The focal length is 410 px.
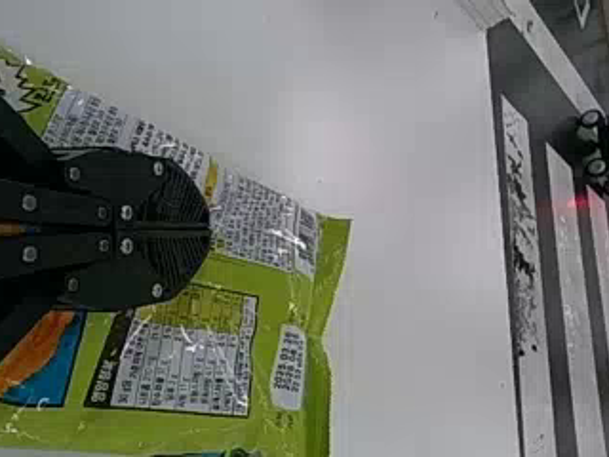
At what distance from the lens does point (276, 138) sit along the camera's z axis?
1.000 feet

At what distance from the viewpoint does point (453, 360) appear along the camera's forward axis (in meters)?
0.40

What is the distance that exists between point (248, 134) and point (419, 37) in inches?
11.98

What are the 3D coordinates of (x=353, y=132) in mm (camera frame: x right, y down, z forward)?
(43, -85, 363)

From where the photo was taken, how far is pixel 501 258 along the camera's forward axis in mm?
505

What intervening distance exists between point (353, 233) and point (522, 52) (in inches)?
136.20

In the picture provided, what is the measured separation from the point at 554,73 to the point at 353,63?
4.06 metres

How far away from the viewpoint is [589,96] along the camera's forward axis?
429.5cm

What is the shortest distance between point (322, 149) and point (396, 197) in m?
0.10

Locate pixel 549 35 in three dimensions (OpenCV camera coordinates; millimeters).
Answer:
(2300, -1823, 3681)

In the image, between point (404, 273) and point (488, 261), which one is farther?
point (488, 261)

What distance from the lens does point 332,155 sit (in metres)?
0.34

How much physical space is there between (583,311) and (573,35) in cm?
330.5

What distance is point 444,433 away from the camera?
36.6cm

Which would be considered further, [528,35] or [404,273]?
[528,35]

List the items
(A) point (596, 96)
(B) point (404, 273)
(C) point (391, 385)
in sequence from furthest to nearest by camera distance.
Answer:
(A) point (596, 96), (B) point (404, 273), (C) point (391, 385)

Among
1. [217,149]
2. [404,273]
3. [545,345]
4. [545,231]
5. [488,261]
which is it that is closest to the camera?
[217,149]

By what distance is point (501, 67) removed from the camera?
2695 mm

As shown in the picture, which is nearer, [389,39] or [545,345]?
[389,39]

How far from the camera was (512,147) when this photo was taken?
2.56 metres

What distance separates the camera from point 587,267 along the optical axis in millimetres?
3125

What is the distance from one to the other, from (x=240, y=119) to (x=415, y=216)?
0.20m

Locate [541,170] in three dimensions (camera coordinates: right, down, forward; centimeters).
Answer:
(171.0, -42.0, 284.3)
